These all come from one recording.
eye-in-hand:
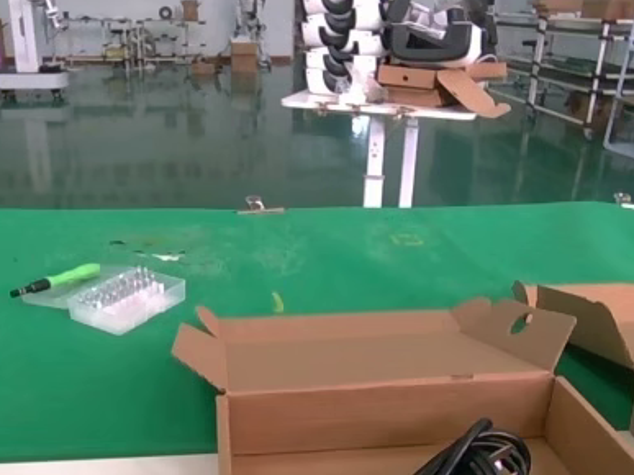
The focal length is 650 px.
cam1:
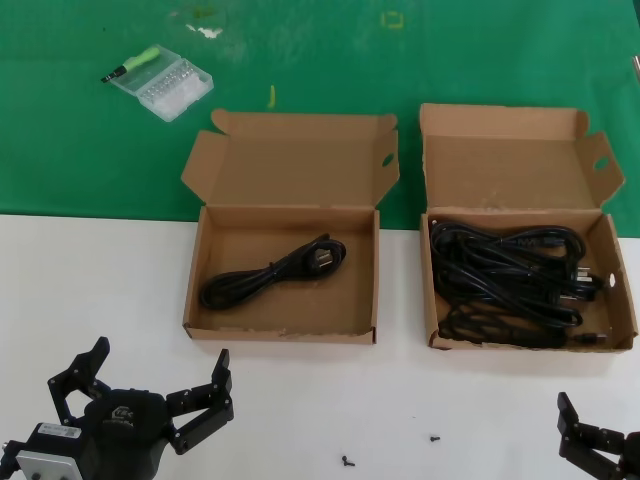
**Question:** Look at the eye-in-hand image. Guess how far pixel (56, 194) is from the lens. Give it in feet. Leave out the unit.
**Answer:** 11

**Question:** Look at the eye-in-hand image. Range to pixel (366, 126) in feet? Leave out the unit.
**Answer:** 16

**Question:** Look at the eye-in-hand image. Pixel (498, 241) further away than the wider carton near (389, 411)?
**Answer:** Yes.

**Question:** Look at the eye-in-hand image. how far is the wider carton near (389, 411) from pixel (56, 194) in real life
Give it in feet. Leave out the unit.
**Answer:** 10

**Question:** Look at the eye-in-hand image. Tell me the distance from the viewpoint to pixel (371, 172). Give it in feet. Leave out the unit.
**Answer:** 13

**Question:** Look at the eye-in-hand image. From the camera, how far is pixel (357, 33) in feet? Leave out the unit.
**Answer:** 12

